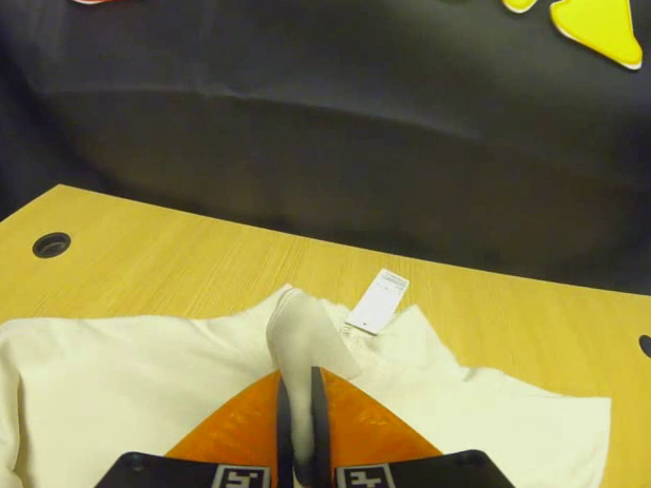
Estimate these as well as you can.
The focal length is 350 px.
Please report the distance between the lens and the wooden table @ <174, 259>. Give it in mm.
368 mm.

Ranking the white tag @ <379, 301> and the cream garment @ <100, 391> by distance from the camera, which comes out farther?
The white tag.

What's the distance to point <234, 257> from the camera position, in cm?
39.2 cm.

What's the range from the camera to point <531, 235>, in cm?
42.3 cm.

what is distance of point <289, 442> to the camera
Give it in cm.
8.9 cm.

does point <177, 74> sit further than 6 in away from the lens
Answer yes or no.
Yes.

